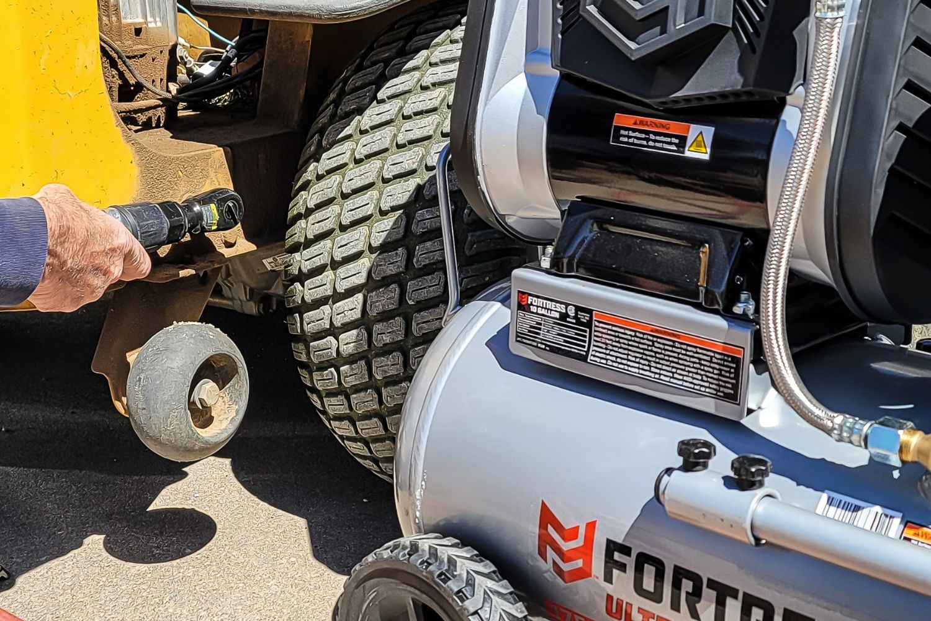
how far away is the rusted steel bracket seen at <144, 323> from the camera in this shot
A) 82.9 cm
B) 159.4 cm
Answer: B) 159.4 cm
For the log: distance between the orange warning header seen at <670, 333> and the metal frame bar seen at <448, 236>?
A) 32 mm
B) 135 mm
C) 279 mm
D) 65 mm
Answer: C) 279 mm
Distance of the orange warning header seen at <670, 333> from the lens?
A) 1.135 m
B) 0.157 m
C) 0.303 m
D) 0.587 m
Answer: A) 1.135 m
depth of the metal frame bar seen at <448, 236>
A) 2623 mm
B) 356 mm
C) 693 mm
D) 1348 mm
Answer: D) 1348 mm
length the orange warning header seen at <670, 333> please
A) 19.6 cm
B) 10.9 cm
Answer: B) 10.9 cm
